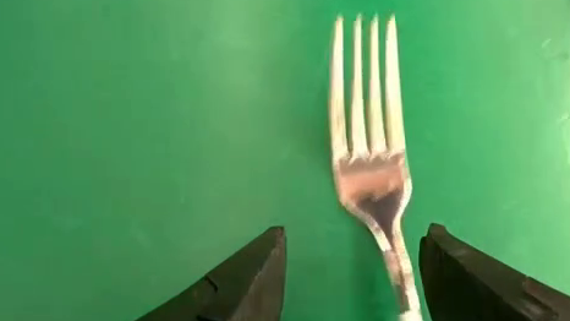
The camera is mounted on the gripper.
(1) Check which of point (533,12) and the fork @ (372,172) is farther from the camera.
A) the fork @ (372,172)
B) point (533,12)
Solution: B
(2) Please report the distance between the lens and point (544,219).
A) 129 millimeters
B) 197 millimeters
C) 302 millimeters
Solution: A
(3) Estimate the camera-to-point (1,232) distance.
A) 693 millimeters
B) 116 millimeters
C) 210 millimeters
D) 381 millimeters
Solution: B
